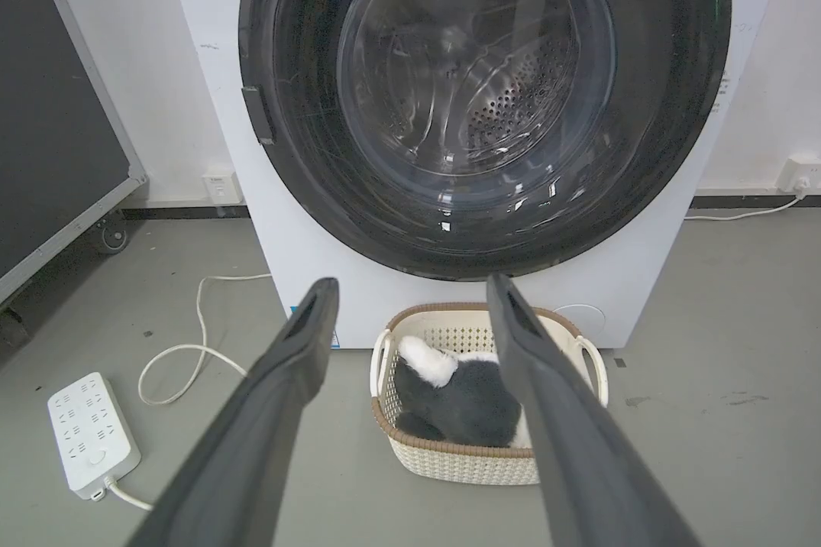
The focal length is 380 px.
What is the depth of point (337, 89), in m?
0.44
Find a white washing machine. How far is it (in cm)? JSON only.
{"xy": [471, 138], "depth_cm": 48.3}
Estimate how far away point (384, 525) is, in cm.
50.2
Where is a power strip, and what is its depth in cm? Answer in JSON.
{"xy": [98, 448], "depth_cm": 58.2}
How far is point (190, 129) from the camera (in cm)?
103.5
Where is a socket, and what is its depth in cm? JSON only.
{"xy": [803, 170], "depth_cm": 96.8}
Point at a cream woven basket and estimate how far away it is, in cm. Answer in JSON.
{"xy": [450, 325], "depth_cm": 62.6}
